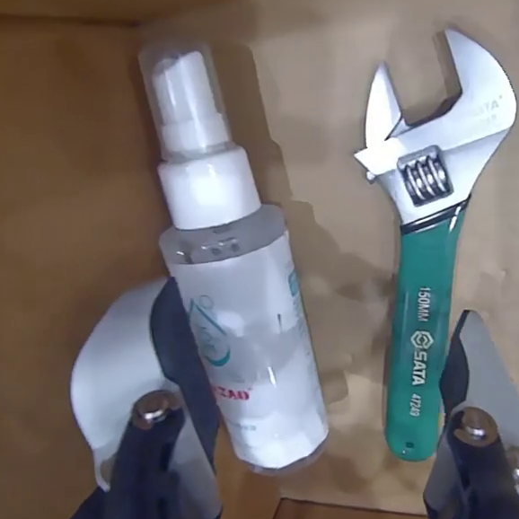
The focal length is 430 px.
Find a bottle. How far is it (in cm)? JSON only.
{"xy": [227, 244], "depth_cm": 12.9}
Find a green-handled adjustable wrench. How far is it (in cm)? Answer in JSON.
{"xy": [427, 165], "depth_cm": 13.1}
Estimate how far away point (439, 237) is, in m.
0.142
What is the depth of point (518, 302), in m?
0.149
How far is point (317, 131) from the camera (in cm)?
13.9
